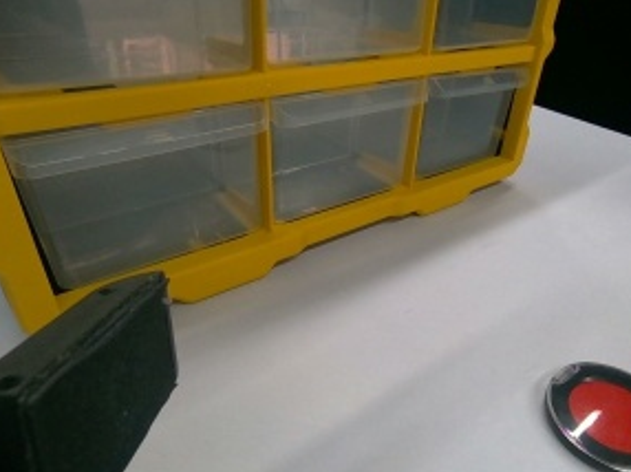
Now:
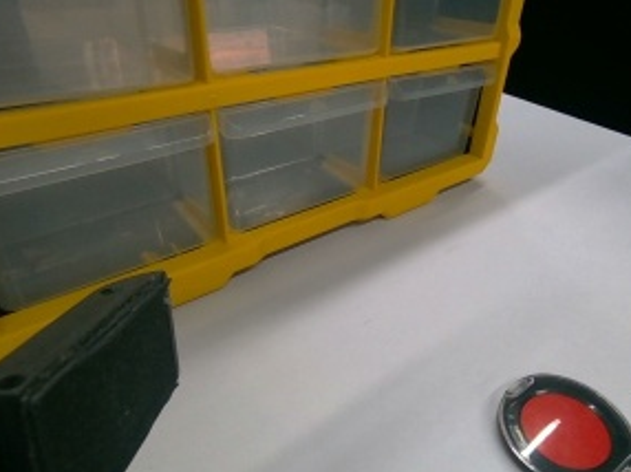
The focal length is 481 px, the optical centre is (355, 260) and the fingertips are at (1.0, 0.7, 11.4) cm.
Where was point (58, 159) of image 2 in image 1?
[123, 140]
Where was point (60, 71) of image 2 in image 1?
[127, 57]
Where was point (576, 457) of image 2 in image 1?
[628, 441]
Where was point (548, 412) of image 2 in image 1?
[596, 398]
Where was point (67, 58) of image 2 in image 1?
[129, 48]
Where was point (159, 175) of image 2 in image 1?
[203, 168]
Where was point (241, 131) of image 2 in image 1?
[293, 120]
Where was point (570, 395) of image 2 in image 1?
[617, 384]
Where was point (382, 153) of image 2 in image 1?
[419, 151]
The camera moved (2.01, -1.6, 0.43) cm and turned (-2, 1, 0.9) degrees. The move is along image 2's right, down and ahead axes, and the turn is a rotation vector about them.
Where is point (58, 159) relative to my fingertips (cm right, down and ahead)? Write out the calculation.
Match in image 1: (123, 140)
Lens distortion: small
Corrected for the turn = (123, 140) rotated by (2, -1, -0.9) degrees = (108, 125)
Disparity in x = 108 - 58 = 50 px
Pixels from centre = 108 - 355 = -247 px
Depth = (focal length * move right - pixels from centre * move ahead) / disparity = (481 * 2.01 - (-247) * 0.43) / 50 = (966.81 - (-106.21)) / 50 = 1073.02 / 50 = 21.5 cm
Right of the camera: about -13.5 cm
Down from the camera: about -4.5 cm
Offset = (right, down, depth) - fingertips = (-13.5, -4.5, 21.5) - (1.0, 0.7, 11.4) = (-14.5, -5.2, 10.1) cm
Between the fingers? no
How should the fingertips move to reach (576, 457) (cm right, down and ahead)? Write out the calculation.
Match in image 1: (628, 441)
Lens distortion: small
Corrected for the turn = (628, 441) rotated by (2, -1, -0.9) degrees = (616, 416)
Disparity in y = 416 - 457 = -41 px
Pixels from centre = 416 - 260 = 156 px
Depth = (focal length * move down - pixels from centre * move ahead) / disparity = (481 * (-1.6) - 156 * 0.43) / (-41) = (-769.6 - 67.08) / (-41) = -836.68 / (-41) = 20.4 cm
Right of the camera = (x - centre x) * depth / focal length = (576 - 355) * 20.4 / 481 = 9.4 cm
Down from the camera = (y - centre y) * depth / focal length = (457 - 260) * 20.4 / 481 = 8.4 cm
Offset = (right, down, depth) - fingertips = (9.4, 8.4, 20.4) - (1.0, 0.7, 11.4) = (8.4, 7.7, 9.0) cm
Between the fingers? no
